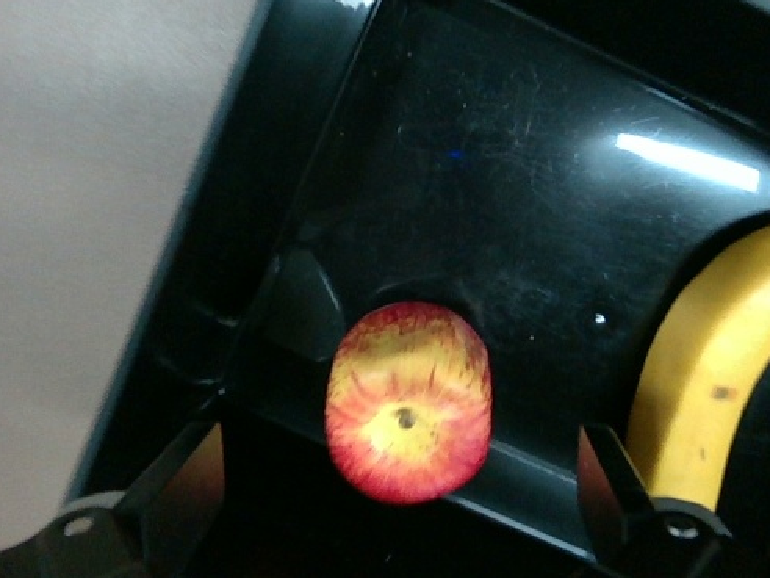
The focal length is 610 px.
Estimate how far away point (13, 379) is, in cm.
30.1
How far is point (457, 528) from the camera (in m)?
0.286
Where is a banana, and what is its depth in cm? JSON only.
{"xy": [714, 365], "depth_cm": 23.9}
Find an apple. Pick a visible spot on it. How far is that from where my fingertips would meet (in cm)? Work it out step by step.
Where the fingertips would meet: pixel (400, 458), depth ≈ 16.4 cm
Apple: pixel (409, 401), depth ≈ 22.1 cm
Forward = object depth − fingertip depth = 22.1 − 16.4 = 5.7 cm
Right of the fingertips ≈ 0.0 cm
Down from the fingertips ≈ 0.1 cm
Straight-line distance = √(forward² + right² + down²) = √(5.7² + 0.0² + 0.1²) = 5.7 cm
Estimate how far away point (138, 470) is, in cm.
23.7
